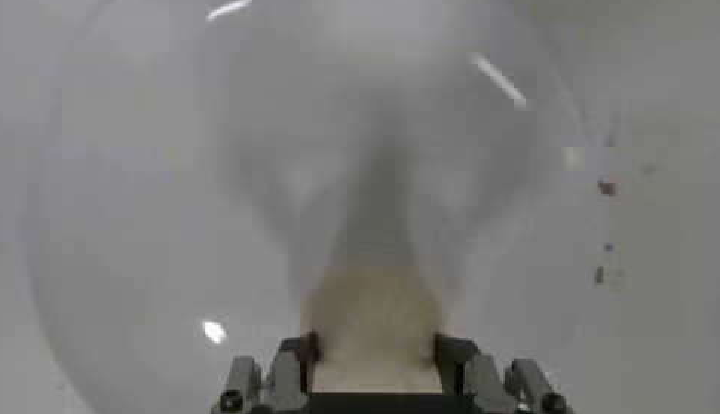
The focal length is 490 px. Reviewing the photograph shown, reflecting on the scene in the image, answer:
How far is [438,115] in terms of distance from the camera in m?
0.29

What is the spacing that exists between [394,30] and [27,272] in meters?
0.24

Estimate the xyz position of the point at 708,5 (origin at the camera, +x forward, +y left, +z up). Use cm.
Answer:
(32.2, -22.5, 13.0)

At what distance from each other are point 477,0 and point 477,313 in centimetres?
18.0

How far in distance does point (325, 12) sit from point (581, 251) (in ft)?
0.67

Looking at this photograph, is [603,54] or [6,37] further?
[603,54]

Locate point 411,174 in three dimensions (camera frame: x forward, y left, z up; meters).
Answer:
(0.291, -0.031, 0.019)

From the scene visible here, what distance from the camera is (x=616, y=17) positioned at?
31.4cm

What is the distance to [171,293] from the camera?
268 mm

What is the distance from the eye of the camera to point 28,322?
264mm

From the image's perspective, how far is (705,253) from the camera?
1.048 ft

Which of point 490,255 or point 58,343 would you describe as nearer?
point 58,343

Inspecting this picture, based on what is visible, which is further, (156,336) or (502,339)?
(502,339)

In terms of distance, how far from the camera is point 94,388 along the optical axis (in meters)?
0.25

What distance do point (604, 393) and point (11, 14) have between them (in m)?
0.42

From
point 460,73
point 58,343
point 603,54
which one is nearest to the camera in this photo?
point 58,343

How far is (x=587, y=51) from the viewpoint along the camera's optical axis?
311mm

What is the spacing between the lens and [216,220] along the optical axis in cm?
27.4

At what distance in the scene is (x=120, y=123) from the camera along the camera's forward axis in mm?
261

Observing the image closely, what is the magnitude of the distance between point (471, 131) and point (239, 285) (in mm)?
163

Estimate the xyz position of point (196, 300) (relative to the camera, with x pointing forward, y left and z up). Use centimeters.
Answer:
(27.1, 9.2, -5.3)

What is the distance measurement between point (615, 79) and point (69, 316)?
35.1 centimetres

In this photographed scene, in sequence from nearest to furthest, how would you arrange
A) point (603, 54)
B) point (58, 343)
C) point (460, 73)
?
point (58, 343)
point (460, 73)
point (603, 54)
